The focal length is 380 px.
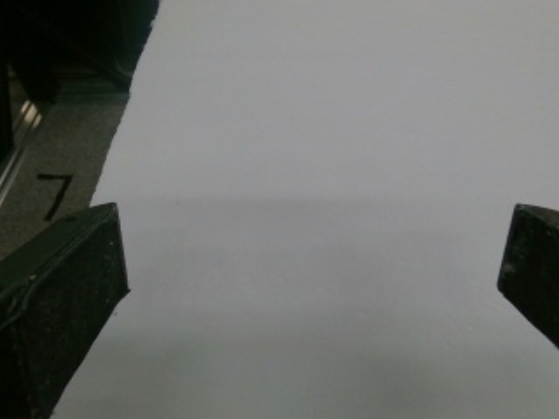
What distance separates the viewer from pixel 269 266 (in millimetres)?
170

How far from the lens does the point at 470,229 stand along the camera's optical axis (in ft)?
0.602

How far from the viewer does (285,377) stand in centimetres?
14.1

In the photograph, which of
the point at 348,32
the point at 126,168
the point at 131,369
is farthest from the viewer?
the point at 348,32

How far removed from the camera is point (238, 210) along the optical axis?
19.0cm

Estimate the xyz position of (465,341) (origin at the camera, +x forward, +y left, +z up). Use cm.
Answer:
(15.0, -7.3, -5.2)

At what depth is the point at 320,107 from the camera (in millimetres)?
242

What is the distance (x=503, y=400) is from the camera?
13.7cm

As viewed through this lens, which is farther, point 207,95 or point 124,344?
point 207,95

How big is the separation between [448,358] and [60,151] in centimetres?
112.6

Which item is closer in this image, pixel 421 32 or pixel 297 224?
pixel 297 224

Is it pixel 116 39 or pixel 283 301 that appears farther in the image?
pixel 116 39

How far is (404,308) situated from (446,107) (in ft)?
0.481

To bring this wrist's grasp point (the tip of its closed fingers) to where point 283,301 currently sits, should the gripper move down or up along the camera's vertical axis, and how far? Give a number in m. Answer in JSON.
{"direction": "down", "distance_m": 0.036}

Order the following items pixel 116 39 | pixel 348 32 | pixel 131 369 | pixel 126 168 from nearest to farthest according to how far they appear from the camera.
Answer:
pixel 131 369, pixel 126 168, pixel 348 32, pixel 116 39

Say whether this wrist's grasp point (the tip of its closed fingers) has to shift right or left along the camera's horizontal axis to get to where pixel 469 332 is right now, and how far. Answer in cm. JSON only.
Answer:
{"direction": "right", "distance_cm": 6.8}

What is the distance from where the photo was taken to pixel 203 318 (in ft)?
0.507

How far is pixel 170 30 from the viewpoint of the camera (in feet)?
0.987

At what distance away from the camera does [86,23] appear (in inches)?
41.43

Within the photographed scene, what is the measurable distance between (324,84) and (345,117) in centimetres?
3.7

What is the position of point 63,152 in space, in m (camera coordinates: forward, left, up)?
(1.021, 0.590, 0.155)

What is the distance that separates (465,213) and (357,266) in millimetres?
65

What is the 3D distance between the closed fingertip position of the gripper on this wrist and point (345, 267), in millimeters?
66

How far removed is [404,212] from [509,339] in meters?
0.070

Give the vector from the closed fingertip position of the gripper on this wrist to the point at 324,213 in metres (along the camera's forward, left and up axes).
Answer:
(0.077, -0.014, 0.000)

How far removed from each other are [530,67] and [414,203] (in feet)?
0.550

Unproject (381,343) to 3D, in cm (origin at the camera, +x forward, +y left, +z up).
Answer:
(14.9, -4.0, -5.2)
